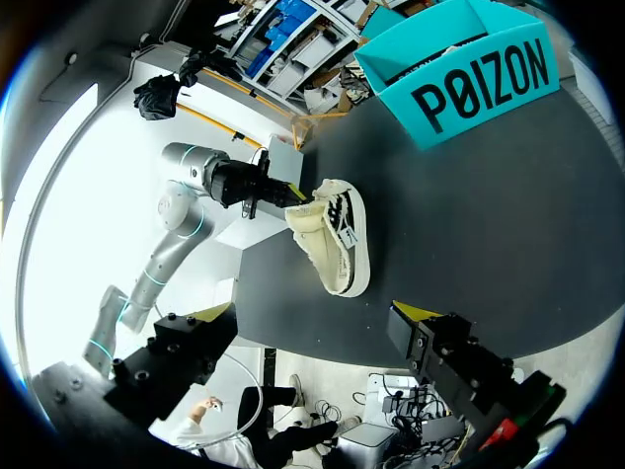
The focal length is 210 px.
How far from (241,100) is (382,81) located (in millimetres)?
2040

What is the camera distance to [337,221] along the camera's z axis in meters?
0.36

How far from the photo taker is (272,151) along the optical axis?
61.7 centimetres

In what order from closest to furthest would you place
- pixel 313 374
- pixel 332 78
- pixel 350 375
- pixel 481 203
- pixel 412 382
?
pixel 481 203
pixel 412 382
pixel 350 375
pixel 313 374
pixel 332 78

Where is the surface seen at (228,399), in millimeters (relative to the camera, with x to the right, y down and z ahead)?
(-720, 1414, 1252)

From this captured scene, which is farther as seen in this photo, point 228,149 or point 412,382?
point 228,149

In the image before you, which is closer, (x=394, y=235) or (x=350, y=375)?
(x=394, y=235)

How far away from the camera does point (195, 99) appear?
1.64 metres

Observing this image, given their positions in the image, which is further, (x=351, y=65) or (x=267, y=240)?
(x=351, y=65)

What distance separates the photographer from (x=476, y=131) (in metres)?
0.25

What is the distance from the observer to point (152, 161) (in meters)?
1.35

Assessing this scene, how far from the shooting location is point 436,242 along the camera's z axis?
276 millimetres

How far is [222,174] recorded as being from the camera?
312 millimetres

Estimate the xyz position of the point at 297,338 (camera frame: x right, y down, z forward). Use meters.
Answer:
(-0.035, 0.241, 0.441)

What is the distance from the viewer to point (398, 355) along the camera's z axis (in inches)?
10.20

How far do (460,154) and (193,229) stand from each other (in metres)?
0.56

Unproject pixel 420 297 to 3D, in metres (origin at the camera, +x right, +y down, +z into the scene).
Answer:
(0.160, 0.094, 0.270)

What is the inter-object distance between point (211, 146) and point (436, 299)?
2206 mm

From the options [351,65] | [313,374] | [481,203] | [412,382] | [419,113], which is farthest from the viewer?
[351,65]

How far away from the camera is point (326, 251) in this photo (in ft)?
1.26

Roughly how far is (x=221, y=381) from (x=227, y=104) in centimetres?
270.2

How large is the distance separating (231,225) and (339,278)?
422 millimetres

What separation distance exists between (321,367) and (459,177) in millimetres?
1405
